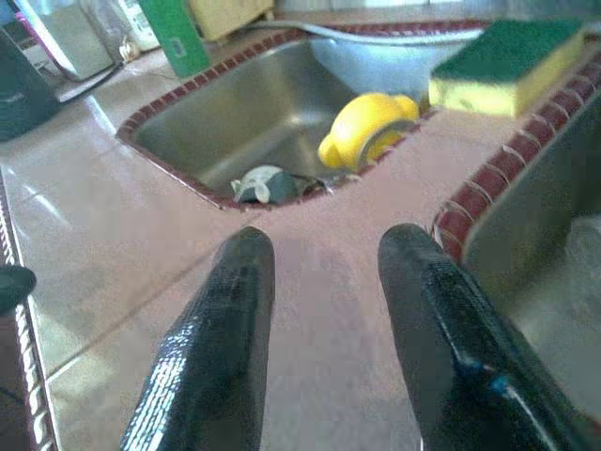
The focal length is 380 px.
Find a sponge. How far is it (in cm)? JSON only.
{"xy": [512, 52], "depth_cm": 25.5}
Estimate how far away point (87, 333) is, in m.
0.210
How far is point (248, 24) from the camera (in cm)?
65.3
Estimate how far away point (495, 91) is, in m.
0.242
